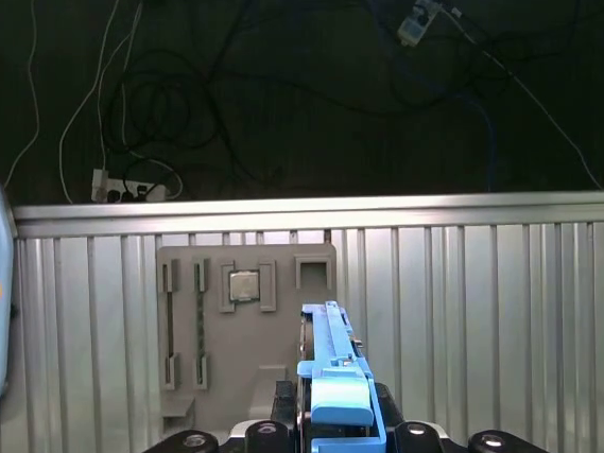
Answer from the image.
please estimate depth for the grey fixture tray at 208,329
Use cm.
It's roughly 48.5 centimetres from the lens.
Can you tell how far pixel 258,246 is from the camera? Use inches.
The camera is 19.2 inches from pixel 258,246.
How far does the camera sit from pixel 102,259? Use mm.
I'd estimate 496 millimetres.
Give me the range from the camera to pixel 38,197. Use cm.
Pixel 38,197 sits about 134.7 centimetres away.
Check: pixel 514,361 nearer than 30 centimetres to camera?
no
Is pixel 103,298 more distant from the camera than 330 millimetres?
yes
